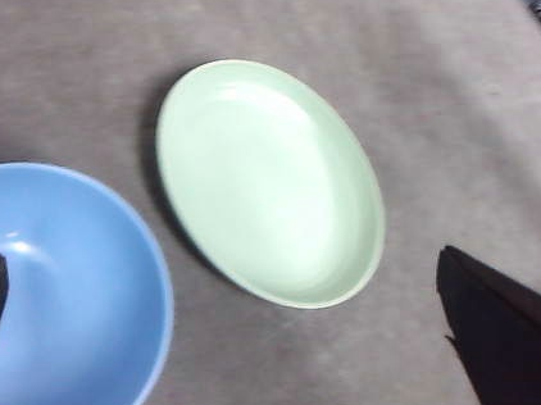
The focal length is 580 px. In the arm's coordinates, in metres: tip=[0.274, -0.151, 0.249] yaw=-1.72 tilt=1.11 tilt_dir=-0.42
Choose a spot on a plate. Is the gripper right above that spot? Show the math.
Plate: pixel (269, 183)
Spot straight below the gripper: below the picture
Offset right in the picture ≈ 0.157 m
Offset up in the picture ≈ 0.196 m
Picture right, in the arm's axes = (cos(yaw), sin(yaw)) = (cos(-1.72), sin(-1.72)) = (-0.149, -0.989)
Picture up, in the arm's axes = (-sin(yaw), cos(yaw)) = (0.989, -0.149)
Move = offset right × picture right + offset up × picture up = 0.157 × (-0.149, -0.989) + 0.196 × (0.989, -0.149) = (0.170, -0.184) m
Target = tip + move = (0.274, -0.151) + (0.170, -0.184) = (0.444, -0.335) m
Length of the move = √(0.170² + (-0.184)²) = 0.251 m
Lined up (within 0.02 m)? 0.251 ≥ 0.02, so no
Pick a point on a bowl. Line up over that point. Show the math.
Bowl: pixel (50, 294)
Spot straight below the gripper: below the picture
Offset right in the picture ≈ 0.007 m
Offset up in the picture ≈ 0.077 m
Picture right, in the arm's axes = (cos(yaw), sin(yaw)) = (cos(-1.72), sin(-1.72)) = (-0.149, -0.989)
Picture up, in the arm's axes = (-sin(yaw), cos(yaw)) = (0.989, -0.149)
Move = offset right × picture right + offset up × picture up = 0.007 × (-0.149, -0.989) + 0.077 × (0.989, -0.149) = (0.075, -0.018) m
Target = tip + move = (0.274, -0.151) + (0.075, -0.018) = (0.349, -0.169) m
Length of the move = √(0.075² + (-0.018)²) = 0.077 m
Lined up to begin with (within 0.02 m)? 0.077 ≥ 0.02, so no
